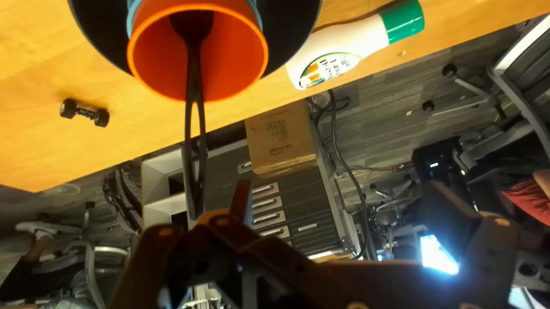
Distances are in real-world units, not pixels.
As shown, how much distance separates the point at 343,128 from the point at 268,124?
0.518 metres

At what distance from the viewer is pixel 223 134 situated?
160.7cm

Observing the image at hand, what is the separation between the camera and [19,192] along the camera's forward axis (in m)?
1.829

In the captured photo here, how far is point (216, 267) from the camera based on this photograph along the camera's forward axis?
0.116 meters

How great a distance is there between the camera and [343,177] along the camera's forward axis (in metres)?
2.493

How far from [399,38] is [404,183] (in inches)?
108.90

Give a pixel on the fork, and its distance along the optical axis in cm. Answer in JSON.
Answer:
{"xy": [194, 72], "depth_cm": 20.0}

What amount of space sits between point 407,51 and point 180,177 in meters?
1.757

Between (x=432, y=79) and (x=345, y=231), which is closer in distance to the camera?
(x=345, y=231)

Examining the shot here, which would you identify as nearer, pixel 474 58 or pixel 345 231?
pixel 345 231

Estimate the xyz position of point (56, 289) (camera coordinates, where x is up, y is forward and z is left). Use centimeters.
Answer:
(-84.7, 201.3, 140.5)

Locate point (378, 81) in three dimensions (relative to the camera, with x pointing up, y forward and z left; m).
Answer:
(0.346, 1.459, -0.471)

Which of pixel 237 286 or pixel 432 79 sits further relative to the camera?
pixel 432 79

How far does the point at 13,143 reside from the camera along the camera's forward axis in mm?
420

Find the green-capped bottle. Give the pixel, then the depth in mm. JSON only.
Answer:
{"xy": [352, 40], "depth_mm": 335}

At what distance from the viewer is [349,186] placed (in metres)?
2.729

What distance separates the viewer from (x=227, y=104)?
0.440 m

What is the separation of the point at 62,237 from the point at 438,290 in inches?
111.06

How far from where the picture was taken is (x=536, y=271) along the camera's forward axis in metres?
0.112
